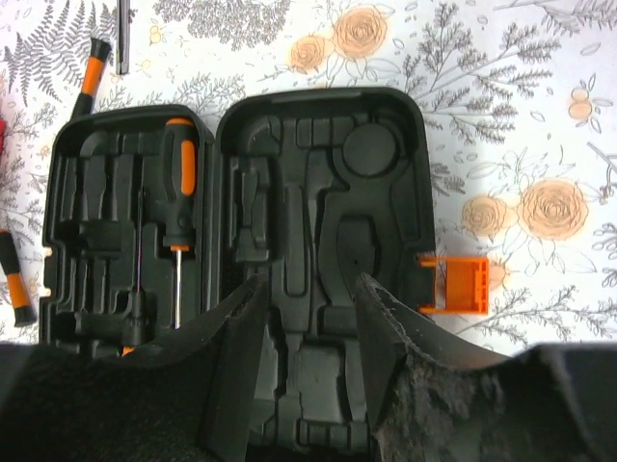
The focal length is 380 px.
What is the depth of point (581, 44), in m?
0.24
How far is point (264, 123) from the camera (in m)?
0.28
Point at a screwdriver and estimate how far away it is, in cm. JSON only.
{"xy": [178, 143], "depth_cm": 27.2}
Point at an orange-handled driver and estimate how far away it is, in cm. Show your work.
Position in the image: (22, 308)
Edge pixels: (4, 229), (26, 326)
Span in pixels = sqrt((26 - 4)^2 + (326 - 229)^2) = 99 px
Physical span ≈ 9.4 cm
Depth = focal length * physical span / span in pixels = 380 * 9.4 / 99 = 36.1 cm
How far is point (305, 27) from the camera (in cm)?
28.8
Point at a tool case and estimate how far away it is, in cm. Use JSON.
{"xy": [313, 199], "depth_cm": 25.8}
